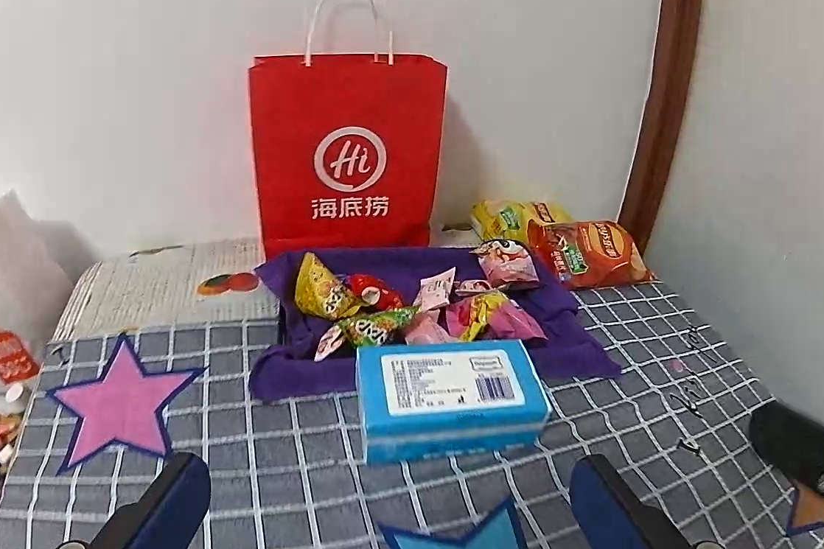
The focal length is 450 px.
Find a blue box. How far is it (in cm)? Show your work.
Location: (469, 396)
Edges: (449, 344), (457, 452)
Size in pixels = √((457 - 449)² + (452 - 344)²) = 108 px
Real size ≈ 9.4 cm
Distance from the camera = focal length × real size / size in pixels = 450 × 9.4 / 108 = 39.2 cm
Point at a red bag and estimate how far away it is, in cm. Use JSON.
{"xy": [346, 133], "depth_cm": 47.8}
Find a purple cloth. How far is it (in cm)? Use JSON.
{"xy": [285, 372], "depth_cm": 40.8}
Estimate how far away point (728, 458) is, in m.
0.367
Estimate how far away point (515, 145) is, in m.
0.677
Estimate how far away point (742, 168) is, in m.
0.539
